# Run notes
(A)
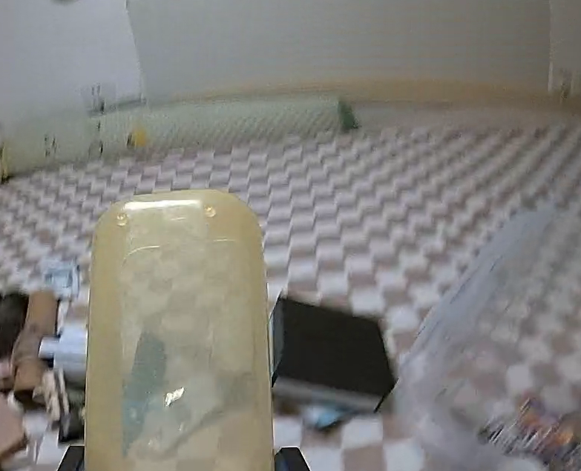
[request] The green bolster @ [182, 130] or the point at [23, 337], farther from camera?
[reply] My answer is the green bolster @ [182, 130].
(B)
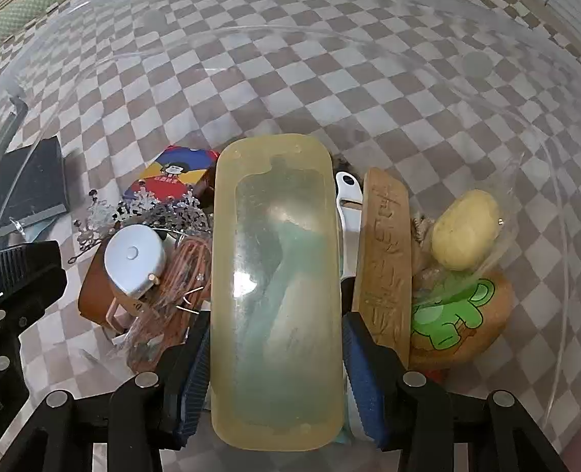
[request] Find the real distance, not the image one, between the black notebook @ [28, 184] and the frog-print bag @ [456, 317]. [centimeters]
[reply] Around 45.4 cm, point to point.
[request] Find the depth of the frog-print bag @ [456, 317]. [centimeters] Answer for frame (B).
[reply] The depth is 17.9 cm.
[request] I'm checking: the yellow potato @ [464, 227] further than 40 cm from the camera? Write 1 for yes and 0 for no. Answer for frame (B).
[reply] 0
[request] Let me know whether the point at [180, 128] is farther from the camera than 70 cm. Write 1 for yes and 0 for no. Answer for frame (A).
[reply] 1
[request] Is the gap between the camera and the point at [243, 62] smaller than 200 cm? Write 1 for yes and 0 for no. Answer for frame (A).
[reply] 1
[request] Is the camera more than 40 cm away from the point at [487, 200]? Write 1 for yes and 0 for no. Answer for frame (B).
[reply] 0
